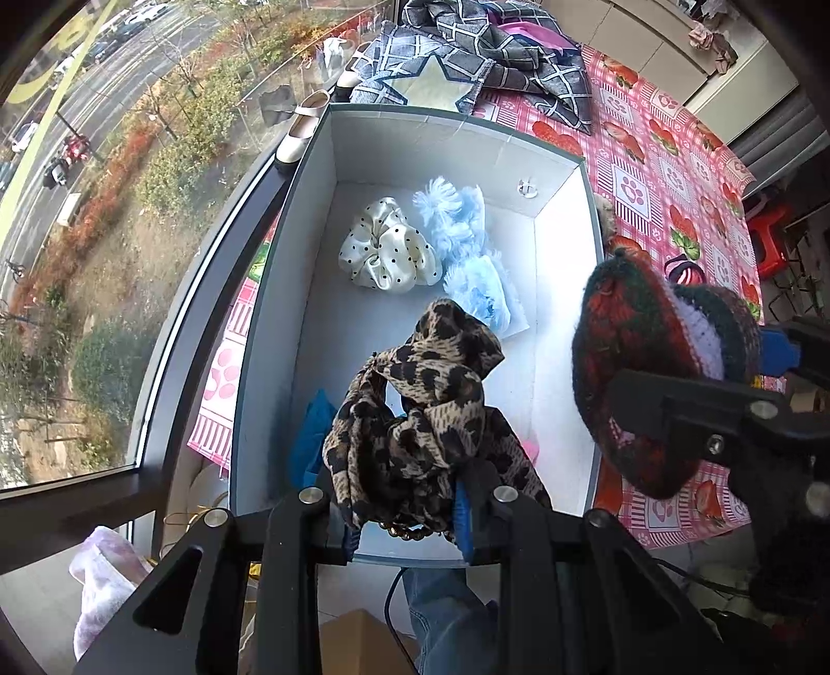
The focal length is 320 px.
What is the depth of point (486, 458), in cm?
10.2
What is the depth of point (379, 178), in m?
0.259
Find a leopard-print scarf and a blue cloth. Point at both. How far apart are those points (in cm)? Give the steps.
Leopard-print scarf: at (415, 416), depth ≈ 8.0 cm
Blue cloth: at (312, 436), depth ≈ 20.0 cm
Gap across the image ≈ 7.6 cm
Depth gap = 20.0 - 8.0 = 12.0 cm
Distance = sqrt(gap across the image^2 + depth gap^2) = sqrt(7.6^2 + 12.0^2) = 14.2 cm
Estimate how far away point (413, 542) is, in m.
0.163
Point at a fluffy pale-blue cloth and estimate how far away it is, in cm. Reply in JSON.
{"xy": [467, 250], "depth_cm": 22.1}
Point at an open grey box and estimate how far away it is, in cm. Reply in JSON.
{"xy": [270, 291], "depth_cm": 16.1}
